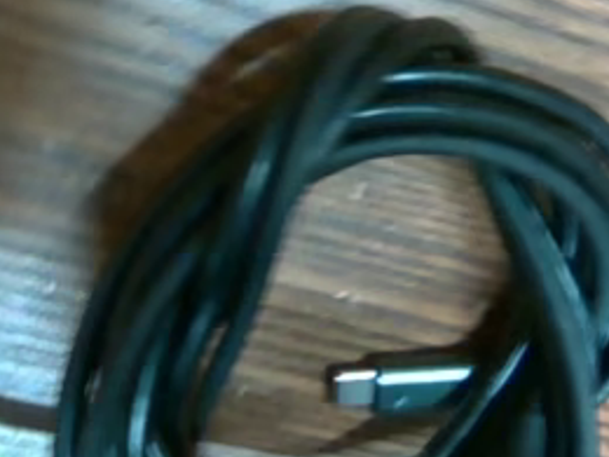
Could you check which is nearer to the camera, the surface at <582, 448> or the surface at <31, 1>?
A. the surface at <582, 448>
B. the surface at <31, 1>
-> B. the surface at <31, 1>
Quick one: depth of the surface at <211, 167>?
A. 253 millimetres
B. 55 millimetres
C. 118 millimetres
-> C. 118 millimetres
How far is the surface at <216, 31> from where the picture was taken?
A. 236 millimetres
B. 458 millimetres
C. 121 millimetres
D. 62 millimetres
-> C. 121 millimetres
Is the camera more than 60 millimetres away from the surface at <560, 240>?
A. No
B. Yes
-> B. Yes
